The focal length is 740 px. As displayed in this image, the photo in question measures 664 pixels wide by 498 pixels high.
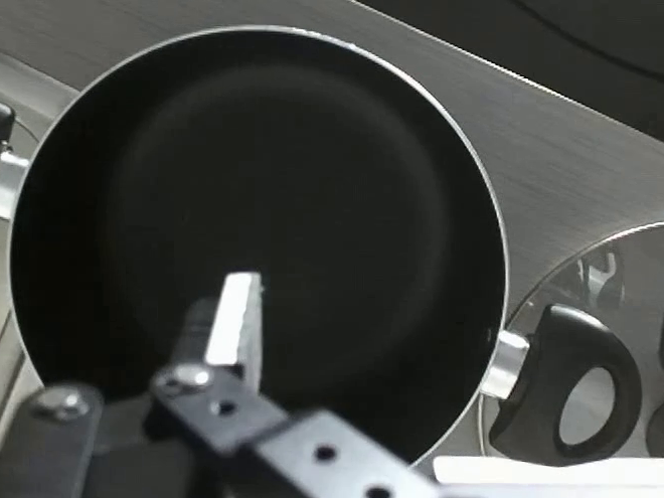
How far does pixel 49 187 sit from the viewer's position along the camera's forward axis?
37.9 centimetres

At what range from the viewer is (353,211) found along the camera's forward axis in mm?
439

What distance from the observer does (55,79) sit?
1.455 feet

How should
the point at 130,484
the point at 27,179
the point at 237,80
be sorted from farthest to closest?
1. the point at 237,80
2. the point at 27,179
3. the point at 130,484

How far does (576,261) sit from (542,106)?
9.7 cm

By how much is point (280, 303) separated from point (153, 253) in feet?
0.276

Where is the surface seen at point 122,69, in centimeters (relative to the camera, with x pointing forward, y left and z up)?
(36.3, 10.4, 8.9)

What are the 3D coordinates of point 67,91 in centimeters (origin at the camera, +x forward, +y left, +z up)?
(44.4, 16.1, 9.7)

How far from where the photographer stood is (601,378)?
46.8cm

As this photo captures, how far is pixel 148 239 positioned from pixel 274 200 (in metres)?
0.082

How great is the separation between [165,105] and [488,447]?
0.298m

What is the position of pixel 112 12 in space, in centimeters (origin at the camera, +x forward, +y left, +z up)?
(44.1, 13.4, 14.4)

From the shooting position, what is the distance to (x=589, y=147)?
436 mm

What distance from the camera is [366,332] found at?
0.454m

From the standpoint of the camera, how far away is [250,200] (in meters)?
0.443

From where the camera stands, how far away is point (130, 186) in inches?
17.29

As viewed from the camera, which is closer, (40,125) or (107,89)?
(107,89)

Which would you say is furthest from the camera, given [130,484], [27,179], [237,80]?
[237,80]

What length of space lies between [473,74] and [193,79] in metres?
0.163

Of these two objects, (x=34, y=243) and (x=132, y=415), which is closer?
(x=132, y=415)

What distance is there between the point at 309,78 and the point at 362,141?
0.047 m

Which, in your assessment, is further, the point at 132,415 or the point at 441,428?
the point at 441,428

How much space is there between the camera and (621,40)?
1.107 metres
